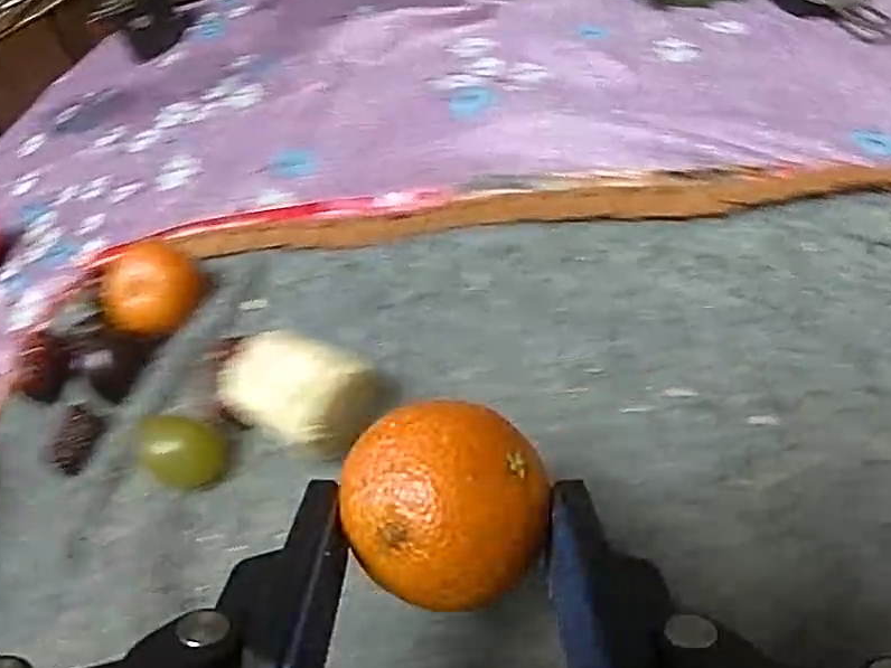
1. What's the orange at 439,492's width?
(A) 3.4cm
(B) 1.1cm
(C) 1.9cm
(A) 3.4cm
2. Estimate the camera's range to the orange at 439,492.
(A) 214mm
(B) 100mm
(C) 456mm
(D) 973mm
(B) 100mm
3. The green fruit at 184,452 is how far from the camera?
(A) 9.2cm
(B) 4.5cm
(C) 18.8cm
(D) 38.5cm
(C) 18.8cm
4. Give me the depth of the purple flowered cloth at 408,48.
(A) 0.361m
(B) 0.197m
(A) 0.361m
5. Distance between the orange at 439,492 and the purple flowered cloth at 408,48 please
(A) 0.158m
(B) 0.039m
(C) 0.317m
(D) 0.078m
(C) 0.317m
